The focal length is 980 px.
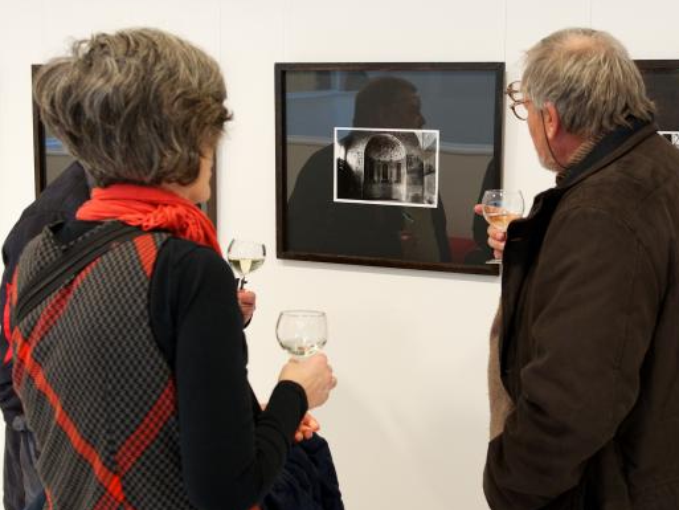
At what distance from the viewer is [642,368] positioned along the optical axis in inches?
66.7

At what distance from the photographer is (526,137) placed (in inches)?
96.3

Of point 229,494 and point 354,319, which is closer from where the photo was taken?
point 229,494

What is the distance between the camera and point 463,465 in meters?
2.66

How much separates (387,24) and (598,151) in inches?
38.1

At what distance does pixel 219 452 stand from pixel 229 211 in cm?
164

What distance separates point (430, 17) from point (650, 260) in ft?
3.64

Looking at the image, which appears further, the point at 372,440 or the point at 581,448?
the point at 372,440

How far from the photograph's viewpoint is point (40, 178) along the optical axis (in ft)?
9.98

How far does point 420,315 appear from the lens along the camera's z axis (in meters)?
2.65

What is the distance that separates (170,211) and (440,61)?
1339 mm

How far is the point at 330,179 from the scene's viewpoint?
2.65m

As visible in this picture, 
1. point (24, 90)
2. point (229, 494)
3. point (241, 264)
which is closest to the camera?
point (229, 494)

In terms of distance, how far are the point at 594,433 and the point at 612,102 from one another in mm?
582

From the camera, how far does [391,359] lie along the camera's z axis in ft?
8.87

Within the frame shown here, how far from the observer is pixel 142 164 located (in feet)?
4.32

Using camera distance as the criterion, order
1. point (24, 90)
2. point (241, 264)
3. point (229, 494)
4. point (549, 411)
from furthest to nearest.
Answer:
1. point (24, 90)
2. point (241, 264)
3. point (549, 411)
4. point (229, 494)

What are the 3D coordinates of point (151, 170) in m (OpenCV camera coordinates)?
(-0.25, -0.11, 1.32)

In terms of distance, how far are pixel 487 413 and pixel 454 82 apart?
2.87 feet

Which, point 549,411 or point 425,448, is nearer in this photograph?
point 549,411

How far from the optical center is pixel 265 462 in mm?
1331

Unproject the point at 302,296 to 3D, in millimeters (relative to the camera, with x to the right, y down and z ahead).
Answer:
(-105, 117, 2780)

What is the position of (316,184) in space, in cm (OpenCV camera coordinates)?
(-6, -19, 267)
